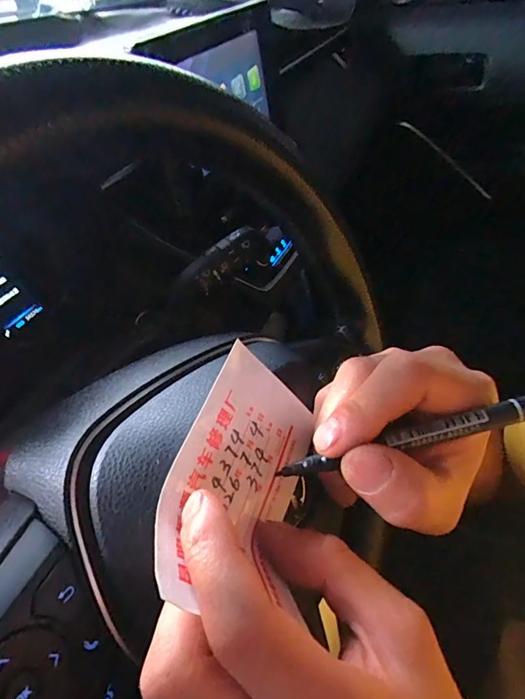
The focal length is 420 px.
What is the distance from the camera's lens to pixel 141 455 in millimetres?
156

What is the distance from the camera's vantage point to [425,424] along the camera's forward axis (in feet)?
0.552

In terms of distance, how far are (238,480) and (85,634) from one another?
2.82 inches

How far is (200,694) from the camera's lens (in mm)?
110

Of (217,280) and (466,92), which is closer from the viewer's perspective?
(217,280)

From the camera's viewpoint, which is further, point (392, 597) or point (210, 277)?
point (210, 277)

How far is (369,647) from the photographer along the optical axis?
140 mm

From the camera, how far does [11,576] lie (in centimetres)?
13.1

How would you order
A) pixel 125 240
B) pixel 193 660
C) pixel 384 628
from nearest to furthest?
1. pixel 193 660
2. pixel 384 628
3. pixel 125 240

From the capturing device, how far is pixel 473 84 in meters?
0.933

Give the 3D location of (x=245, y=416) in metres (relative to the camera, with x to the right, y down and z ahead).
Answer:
(-0.007, 0.028, 0.177)

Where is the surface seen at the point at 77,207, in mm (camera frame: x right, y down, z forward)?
(-167, -129, 379)

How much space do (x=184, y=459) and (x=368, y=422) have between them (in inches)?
2.76

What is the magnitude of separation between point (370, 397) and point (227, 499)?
6.8cm

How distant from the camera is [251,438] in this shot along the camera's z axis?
0.177 metres

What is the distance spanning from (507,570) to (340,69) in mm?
931

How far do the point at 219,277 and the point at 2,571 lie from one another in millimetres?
236

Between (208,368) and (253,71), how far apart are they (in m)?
0.437

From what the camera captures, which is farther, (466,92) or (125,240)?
(466,92)

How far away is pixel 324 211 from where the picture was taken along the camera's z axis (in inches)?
10.65

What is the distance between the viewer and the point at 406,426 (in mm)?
168

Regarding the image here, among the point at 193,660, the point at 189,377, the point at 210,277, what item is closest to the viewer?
the point at 193,660

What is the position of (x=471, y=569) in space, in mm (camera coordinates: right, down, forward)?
(230, 241, 458)
